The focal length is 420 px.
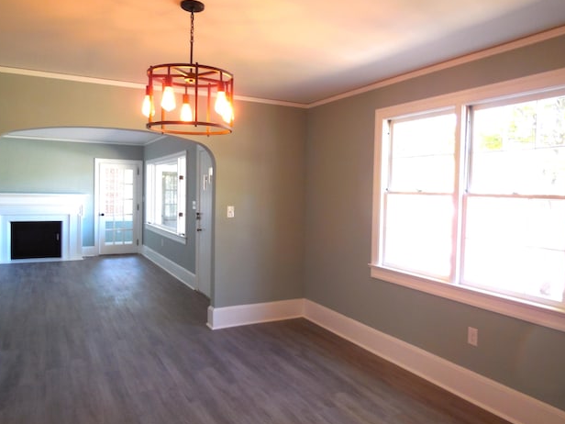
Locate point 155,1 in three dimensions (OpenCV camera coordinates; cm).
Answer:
(-68, -113, 226)

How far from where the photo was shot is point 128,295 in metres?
5.81

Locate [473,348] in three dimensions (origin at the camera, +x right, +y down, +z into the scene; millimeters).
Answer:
(1379, 983, 3066)

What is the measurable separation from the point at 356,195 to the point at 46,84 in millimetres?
2998

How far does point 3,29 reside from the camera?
2717 millimetres

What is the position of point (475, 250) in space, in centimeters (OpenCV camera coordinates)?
(142, 28, 312)

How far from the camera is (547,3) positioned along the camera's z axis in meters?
2.21

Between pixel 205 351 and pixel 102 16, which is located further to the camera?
pixel 205 351

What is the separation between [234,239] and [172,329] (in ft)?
3.78

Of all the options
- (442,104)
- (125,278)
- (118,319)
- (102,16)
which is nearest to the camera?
(102,16)

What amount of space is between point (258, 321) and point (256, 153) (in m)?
1.88

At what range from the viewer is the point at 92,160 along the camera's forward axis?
8896 mm

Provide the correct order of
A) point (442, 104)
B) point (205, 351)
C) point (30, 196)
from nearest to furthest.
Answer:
point (442, 104) < point (205, 351) < point (30, 196)

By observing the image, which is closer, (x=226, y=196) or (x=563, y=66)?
(x=563, y=66)

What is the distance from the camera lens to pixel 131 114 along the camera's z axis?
13.1 ft

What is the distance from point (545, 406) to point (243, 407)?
6.35 feet

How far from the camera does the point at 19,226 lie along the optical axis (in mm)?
8063

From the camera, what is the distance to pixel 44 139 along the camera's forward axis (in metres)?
8.43

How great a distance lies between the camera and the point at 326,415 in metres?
2.87

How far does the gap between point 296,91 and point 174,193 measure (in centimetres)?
406

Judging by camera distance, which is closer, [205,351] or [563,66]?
[563,66]

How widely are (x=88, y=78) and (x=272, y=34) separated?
2021 mm

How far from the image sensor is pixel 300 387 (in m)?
3.26
